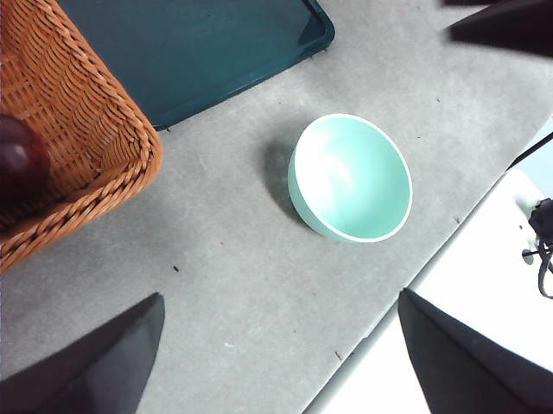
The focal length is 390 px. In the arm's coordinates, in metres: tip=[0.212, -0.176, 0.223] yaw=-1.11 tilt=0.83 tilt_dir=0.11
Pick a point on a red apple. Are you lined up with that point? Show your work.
Red apple: pixel (23, 151)
Spot straight below the gripper: (192, 347)
Gap right in the picture ≈ -0.122 m
Gap up in the picture ≈ 0.108 m
Picture right, in the arm's axes = (cos(yaw), sin(yaw)) = (cos(-1.11), sin(-1.11)) = (0.445, -0.896)
Picture up, in the arm's axes = (-sin(yaw), cos(yaw)) = (0.896, 0.445)
Move = gap right × picture right + gap up × picture up = -0.122 × (0.445, -0.896) + 0.108 × (0.896, 0.445) = (0.042, 0.157) m
Target = tip + move = (0.212, -0.176) + (0.042, 0.157) = (0.254, -0.019) m
Length of the move = √(0.042² + 0.157²) = 0.163 m
Lined up (within 0.02 m)? 0.163 ≥ 0.02, so no
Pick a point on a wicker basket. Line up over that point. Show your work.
Wicker basket: pixel (58, 86)
Spot straight below the gripper: (192, 347)
Gap right in the picture ≈ -0.119 m
Gap up in the picture ≈ 0.176 m
Picture right, in the arm's axes = (cos(yaw), sin(yaw)) = (cos(-1.11), sin(-1.11)) = (0.445, -0.896)
Picture up, in the arm's axes = (-sin(yaw), cos(yaw)) = (0.896, 0.445)
Move = gap right × picture right + gap up × picture up = -0.119 × (0.445, -0.896) + 0.176 × (0.896, 0.445) = (0.105, 0.185) m
Target = tip + move = (0.212, -0.176) + (0.105, 0.185) = (0.317, 0.009) m
Length of the move = √(0.105² + 0.185²) = 0.213 m
Lined up already (within 0.02 m)? 0.213 ≥ 0.02, so no
